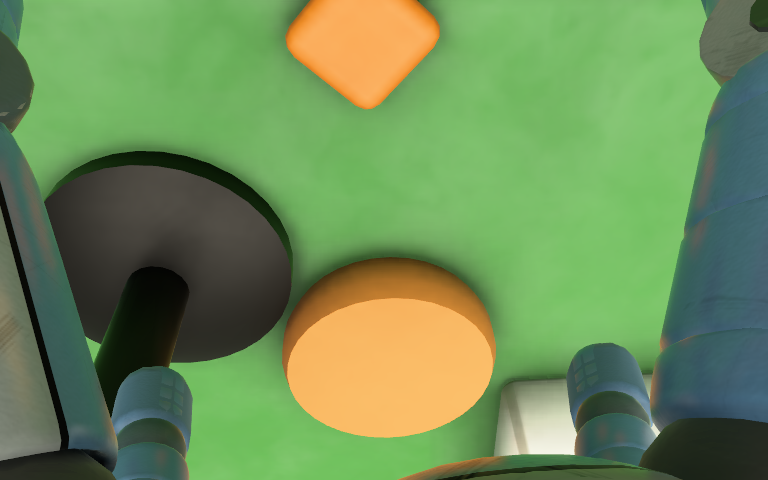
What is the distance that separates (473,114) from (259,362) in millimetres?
183

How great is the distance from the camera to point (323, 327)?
1.008ft

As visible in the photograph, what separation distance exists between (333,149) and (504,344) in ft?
0.505

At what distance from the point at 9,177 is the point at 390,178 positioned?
23.3 centimetres

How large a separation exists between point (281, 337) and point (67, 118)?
0.498ft

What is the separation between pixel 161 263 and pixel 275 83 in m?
0.095

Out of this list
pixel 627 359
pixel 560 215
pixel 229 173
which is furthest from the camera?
pixel 560 215

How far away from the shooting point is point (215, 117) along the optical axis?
27.3 cm

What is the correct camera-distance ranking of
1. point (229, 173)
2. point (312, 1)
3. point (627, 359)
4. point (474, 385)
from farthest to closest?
point (474, 385) > point (229, 173) > point (312, 1) > point (627, 359)

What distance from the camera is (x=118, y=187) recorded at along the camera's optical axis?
273 millimetres

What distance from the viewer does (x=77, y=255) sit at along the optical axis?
0.947ft

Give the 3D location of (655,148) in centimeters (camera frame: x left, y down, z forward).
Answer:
(-12.1, -4.1, 29.2)

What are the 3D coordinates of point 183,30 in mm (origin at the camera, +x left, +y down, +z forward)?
(77, -80, 250)

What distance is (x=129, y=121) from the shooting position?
0.892 feet

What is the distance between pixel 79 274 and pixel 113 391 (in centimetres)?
8.2

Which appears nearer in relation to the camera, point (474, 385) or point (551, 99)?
point (551, 99)

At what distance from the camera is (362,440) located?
0.410 m

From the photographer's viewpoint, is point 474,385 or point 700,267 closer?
point 700,267

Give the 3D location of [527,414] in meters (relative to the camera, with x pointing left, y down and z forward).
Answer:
(-0.079, 0.096, 0.359)

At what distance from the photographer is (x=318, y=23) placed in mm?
235

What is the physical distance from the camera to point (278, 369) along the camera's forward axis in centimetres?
36.7

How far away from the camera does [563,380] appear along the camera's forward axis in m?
0.378
